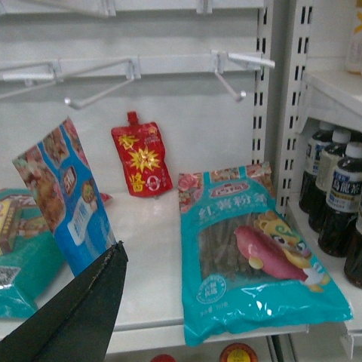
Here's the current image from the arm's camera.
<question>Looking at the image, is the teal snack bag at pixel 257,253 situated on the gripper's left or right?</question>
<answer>right</answer>
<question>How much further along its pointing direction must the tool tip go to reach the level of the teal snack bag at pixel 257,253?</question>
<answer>24.1 cm</answer>
